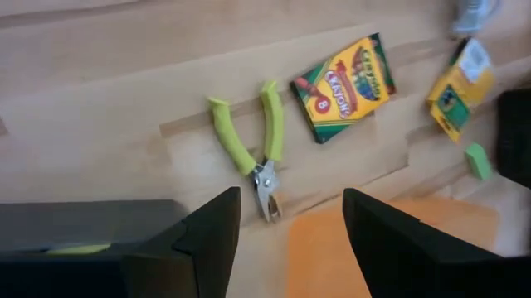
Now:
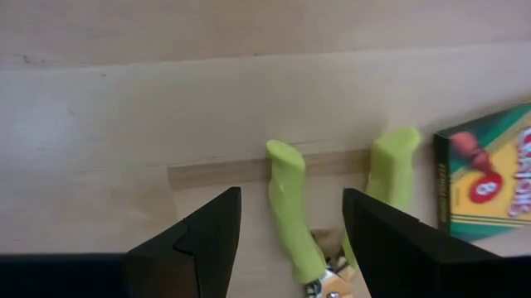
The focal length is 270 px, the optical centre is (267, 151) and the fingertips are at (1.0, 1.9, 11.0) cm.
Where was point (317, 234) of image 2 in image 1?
[249, 150]
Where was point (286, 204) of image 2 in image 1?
[226, 129]
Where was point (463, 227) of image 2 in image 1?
[321, 128]
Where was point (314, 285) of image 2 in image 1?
[254, 177]
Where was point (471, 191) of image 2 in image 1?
[316, 107]
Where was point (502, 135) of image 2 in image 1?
[318, 76]
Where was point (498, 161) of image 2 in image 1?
[321, 89]
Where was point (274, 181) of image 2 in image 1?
[216, 118]
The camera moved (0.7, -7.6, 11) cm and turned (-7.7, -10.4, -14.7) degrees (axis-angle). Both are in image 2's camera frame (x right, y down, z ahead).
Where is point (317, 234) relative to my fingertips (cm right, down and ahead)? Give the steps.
In image 1: (249, 150)
Lens distortion: small
Without the rotation = (249, 150) rotated by (7.7, 10.4, 14.7) degrees = (303, 115)
Disparity in y = 115 − 234 = -119 px
Pixels from centre = 115 − 151 = -36 px
Depth = (focal length × move down − pixels from centre × move ahead) / disparity = (270 × (-7.6) − (-36) × 11) / (-119) = (-2052 − (-396)) / (-119) = -1656 / (-119) = 13.9 cm
Right of the camera = (x − centre x) × depth / focal length = (317 − 267) × 13.9 / 270 = 2.6 cm
Down from the camera = (y − centre y) × depth / focal length = (234 − 151) × 13.9 / 270 = 4.3 cm
From the fingertips = (right, down, depth) − fingertips = (2.6, 4.3, 13.9) − (1.0, 1.9, 11.0) = (1.6, 2.4, 2.9) cm
Between the fingers? no
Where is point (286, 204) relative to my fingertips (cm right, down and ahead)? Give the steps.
In image 1: (226, 129)
Lens distortion: small
Without the rotation = (226, 129) rotated by (7.7, 10.4, 14.7) degrees = (286, 89)
Disparity in y = 89 − 204 = -115 px
Pixels from centre = 89 − 151 = -62 px
Depth = (focal length × move down − pixels from centre × move ahead) / disparity = (270 × (-7.6) − (-62) × 11) / (-115) = (-2052 − (-682)) / (-115) = -1370 / (-115) = 11.9 cm
Right of the camera = (x − centre x) × depth / focal length = (286 − 267) × 11.9 / 270 = 0.8 cm
Down from the camera = (y − centre y) × depth / focal length = (204 − 151) × 11.9 / 270 = 2.3 cm
From the fingertips = (right, down, depth) − fingertips = (0.8, 2.3, 11.9) − (1.0, 1.9, 11.0) = (-0.2, 0.4, 0.9) cm
Between the fingers? maybe
